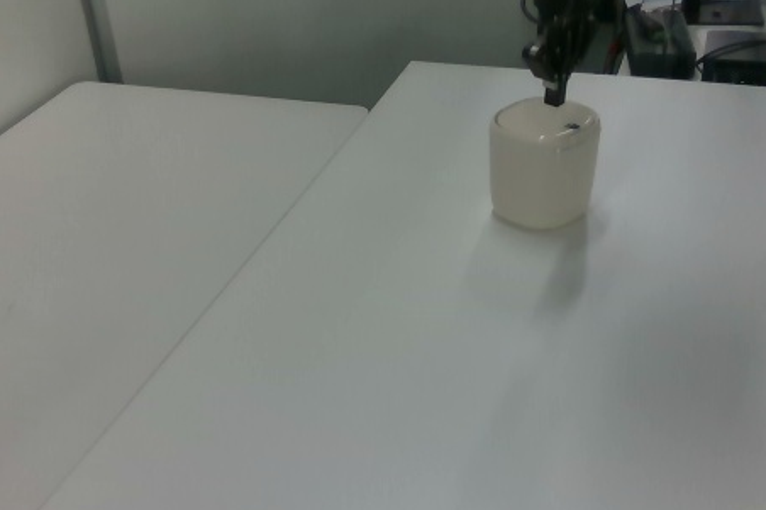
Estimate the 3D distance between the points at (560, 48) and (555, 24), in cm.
3.7
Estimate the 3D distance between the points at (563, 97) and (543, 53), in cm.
9.9
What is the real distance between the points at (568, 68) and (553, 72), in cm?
3.6
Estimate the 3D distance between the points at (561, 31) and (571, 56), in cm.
4.8
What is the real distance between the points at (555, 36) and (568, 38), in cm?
1.9
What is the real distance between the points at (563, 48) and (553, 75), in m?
0.033
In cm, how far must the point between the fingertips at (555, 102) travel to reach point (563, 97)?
1.4
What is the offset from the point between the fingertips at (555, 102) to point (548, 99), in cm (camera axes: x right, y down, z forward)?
-1.1, -0.1, -1.4
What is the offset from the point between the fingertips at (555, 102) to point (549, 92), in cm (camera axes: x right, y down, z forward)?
-1.1, -0.7, -2.2
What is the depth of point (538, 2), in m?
1.177
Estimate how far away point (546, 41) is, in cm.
119.0
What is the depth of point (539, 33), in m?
1.190
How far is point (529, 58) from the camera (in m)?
1.195
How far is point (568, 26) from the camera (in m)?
1.199
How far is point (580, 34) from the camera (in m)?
1.213
